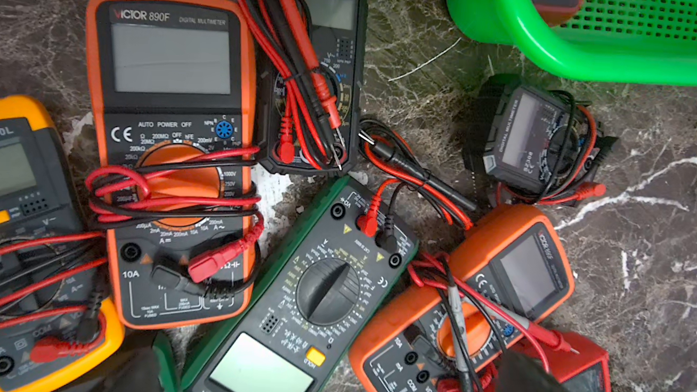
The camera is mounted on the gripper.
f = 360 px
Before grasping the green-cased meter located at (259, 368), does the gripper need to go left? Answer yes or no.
Yes.

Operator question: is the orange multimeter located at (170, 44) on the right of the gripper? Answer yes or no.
No.

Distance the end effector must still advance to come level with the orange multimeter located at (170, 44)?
Approx. 128 millimeters.

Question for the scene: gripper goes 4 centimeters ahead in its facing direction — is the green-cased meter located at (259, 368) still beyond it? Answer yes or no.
Yes.

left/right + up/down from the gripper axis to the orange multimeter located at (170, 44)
80 millimeters left, 59 millimeters up.

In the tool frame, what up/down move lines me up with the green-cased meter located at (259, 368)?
127 millimeters down.

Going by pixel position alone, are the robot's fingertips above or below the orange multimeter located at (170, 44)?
Below.

